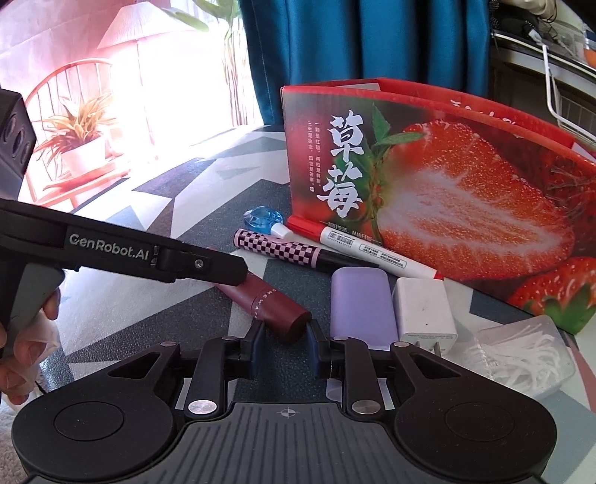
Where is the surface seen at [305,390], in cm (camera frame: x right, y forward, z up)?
(1.1, 14.3, -7.3)

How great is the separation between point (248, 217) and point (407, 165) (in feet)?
0.489

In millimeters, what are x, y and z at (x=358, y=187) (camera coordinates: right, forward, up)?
(56, 205, 56)

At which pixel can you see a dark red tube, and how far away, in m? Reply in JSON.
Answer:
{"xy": [268, 302], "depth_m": 0.146}

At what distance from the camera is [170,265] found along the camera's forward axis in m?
0.111

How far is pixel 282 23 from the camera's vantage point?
391mm

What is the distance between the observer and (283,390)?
144 millimetres

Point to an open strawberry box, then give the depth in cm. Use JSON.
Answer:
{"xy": [466, 194], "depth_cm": 15.1}

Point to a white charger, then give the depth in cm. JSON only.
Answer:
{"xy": [425, 313], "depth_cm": 14.9}

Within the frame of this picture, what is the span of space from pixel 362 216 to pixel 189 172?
29.9cm

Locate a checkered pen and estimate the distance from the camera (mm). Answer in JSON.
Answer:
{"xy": [283, 248], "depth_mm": 219}

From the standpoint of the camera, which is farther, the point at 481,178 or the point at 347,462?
the point at 481,178

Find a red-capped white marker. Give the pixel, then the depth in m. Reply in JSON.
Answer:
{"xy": [373, 253], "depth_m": 0.207}

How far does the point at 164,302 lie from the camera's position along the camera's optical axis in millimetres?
201

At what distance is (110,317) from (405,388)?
0.215 m

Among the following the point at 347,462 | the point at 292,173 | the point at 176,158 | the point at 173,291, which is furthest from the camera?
the point at 176,158

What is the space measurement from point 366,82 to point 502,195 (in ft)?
0.842

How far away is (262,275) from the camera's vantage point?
0.713ft

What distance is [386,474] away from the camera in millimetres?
37

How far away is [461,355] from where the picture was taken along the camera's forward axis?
0.452 ft

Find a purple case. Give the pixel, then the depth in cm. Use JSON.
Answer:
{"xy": [360, 305], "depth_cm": 16.1}

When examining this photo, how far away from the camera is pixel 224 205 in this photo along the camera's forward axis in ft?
1.012
